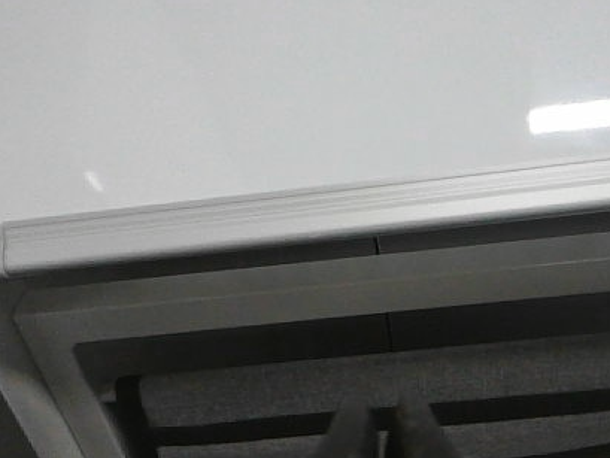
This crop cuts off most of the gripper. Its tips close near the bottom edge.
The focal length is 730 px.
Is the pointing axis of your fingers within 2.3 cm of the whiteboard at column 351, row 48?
no
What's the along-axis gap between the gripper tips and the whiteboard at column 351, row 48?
roughly 177 mm
